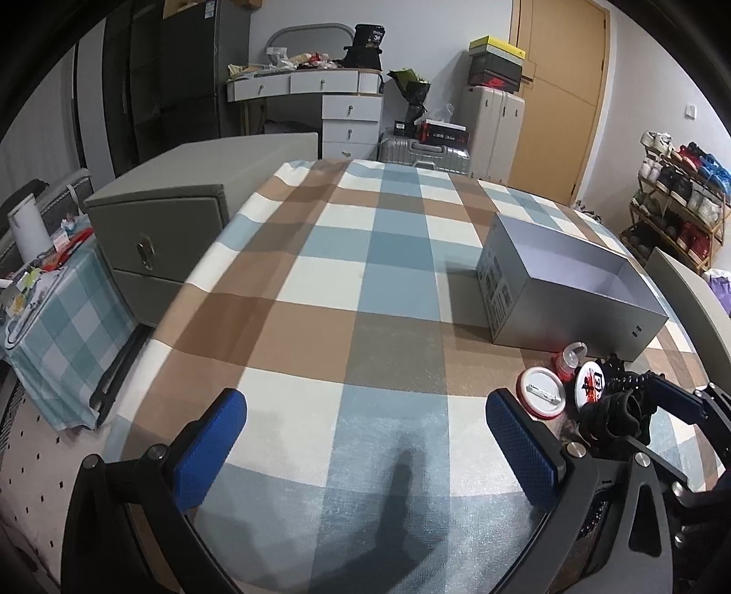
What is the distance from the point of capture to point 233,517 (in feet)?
0.33

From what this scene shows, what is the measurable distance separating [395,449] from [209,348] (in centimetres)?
13.8

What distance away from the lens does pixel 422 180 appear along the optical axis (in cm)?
45.6

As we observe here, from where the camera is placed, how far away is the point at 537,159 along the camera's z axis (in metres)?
1.72

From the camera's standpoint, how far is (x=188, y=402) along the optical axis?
0.14 m

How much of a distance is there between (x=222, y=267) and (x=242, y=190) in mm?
153

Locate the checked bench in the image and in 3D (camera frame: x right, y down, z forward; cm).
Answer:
(319, 273), at (-4.0, -3.3, 24.0)

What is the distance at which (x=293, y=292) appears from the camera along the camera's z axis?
0.725 ft

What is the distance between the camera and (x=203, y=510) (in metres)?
0.10

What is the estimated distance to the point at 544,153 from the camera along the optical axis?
1669mm

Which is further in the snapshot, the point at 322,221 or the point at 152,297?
the point at 152,297

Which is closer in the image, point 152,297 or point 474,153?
point 152,297

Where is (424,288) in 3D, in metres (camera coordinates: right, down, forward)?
(0.050, -0.021, 0.237)

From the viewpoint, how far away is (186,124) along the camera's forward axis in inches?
51.10

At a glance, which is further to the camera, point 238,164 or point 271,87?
point 271,87

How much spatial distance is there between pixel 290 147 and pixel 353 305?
38.6cm

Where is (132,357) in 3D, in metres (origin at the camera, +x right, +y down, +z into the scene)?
(-0.649, 0.125, 0.574)

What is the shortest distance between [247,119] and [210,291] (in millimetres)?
1927
